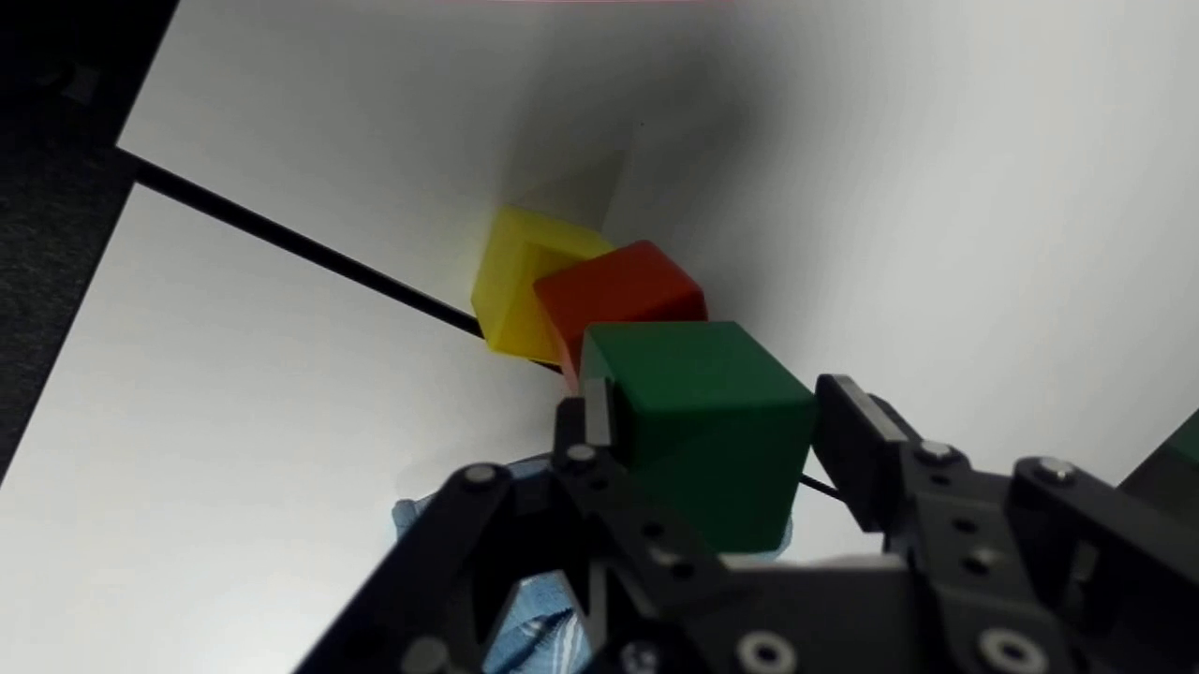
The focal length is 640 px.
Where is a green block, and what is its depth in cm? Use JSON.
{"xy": [714, 405], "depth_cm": 15.4}
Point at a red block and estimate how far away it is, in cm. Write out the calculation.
Location: (626, 286)
Opposite edges: (552, 337), (692, 280)
Span in pixels = √((692 - 552)² + (337 - 280)²) = 151 px
True span ≈ 5.1 cm
Distance from the camera = focal length · true span / span in pixels = 640 · 5.1 / 151 = 21.6 cm
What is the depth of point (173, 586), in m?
0.329
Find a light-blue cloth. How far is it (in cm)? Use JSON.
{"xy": [539, 647], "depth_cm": 35.9}
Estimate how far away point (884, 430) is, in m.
0.137
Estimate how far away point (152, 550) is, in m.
0.316
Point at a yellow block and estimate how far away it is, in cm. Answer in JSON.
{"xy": [539, 244], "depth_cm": 24.3}
